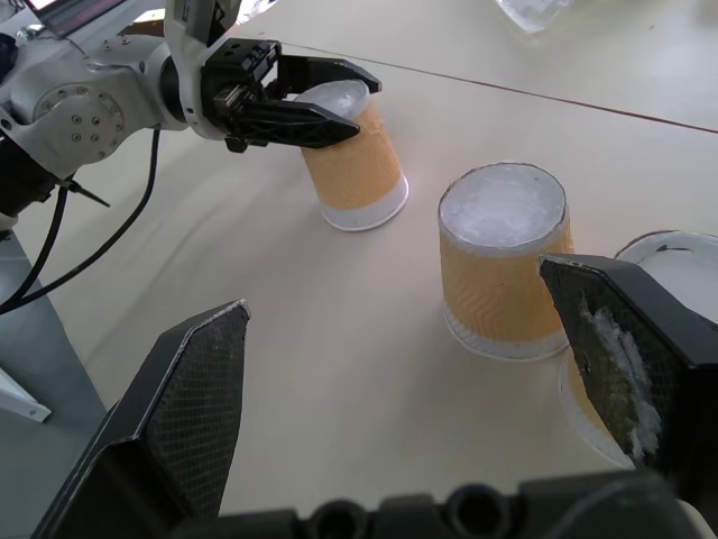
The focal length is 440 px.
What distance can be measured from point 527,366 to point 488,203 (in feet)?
0.309

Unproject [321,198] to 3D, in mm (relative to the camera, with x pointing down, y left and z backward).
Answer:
(-51, 23, -323)

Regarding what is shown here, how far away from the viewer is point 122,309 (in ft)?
1.125

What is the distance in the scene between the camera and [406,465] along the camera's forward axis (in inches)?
8.54

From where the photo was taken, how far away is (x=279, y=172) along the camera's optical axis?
399 millimetres

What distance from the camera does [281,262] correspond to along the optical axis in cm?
32.7

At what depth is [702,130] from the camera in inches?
12.03

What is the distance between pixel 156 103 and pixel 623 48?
39.2 cm

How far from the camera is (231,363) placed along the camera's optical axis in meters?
0.090

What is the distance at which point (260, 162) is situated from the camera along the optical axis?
41.5 cm

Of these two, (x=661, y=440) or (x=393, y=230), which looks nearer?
(x=661, y=440)

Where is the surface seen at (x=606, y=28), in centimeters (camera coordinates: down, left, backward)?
(-22.6, -23.9, -41.2)

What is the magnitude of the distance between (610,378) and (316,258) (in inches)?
10.10

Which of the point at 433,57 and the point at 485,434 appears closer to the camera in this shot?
the point at 485,434

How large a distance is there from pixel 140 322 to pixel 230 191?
13.9cm

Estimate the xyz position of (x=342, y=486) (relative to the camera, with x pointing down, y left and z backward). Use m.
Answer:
(0.108, 0.005, -0.219)

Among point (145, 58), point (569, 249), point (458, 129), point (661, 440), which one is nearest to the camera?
point (661, 440)

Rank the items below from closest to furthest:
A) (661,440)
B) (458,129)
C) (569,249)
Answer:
(661,440) < (569,249) < (458,129)

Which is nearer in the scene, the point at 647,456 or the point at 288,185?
the point at 647,456

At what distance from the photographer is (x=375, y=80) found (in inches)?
11.87

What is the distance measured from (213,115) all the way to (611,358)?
0.913 ft

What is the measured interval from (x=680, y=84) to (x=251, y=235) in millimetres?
356

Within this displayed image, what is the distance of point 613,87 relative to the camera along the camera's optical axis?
14.13 inches
